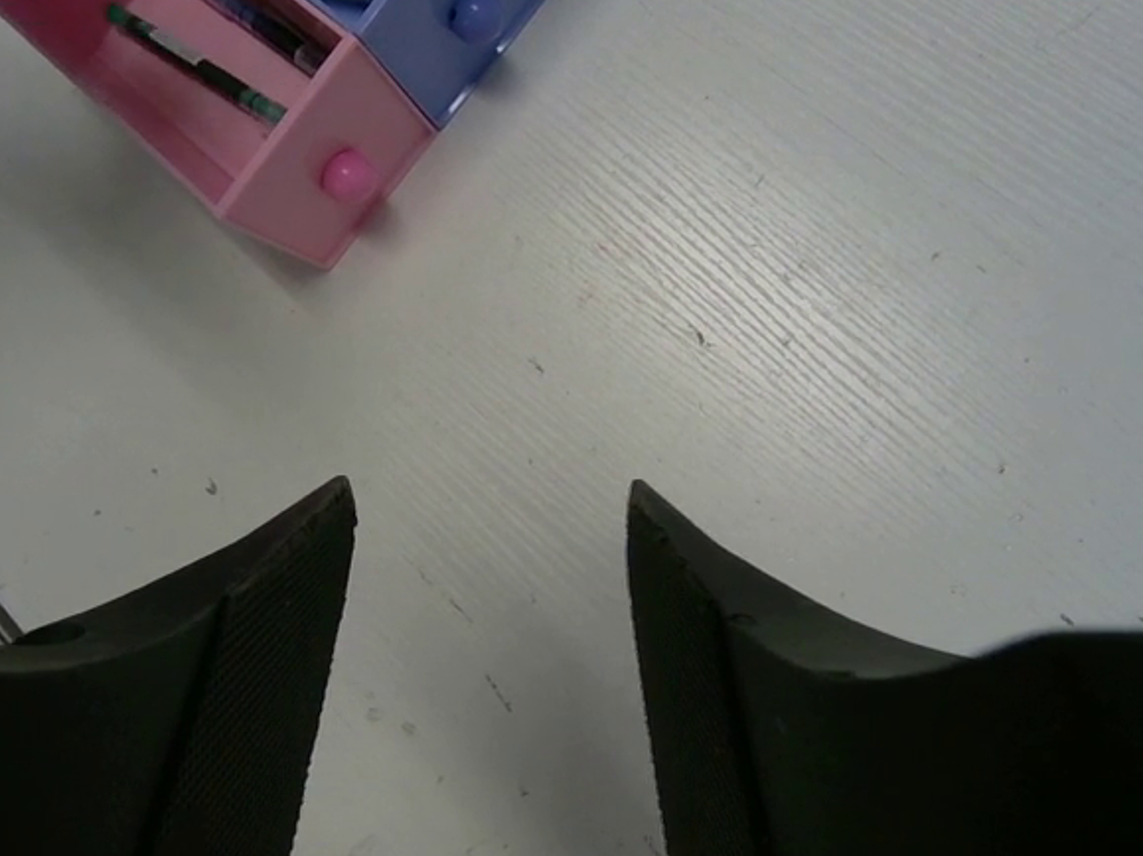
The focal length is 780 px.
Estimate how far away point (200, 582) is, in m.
0.09
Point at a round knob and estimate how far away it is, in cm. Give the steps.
Location: (478, 10)
Edges: (454, 4), (500, 27)
Apparent span = sqrt((500 - 454)^2 + (27 - 4)^2) = 51 px
Physical span ≈ 1.8 cm
Distance from the camera = focal length * physical span / apparent span = 780 * 1.8 / 51 = 27.5 cm
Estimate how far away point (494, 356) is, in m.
0.30
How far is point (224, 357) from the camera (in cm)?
33.5
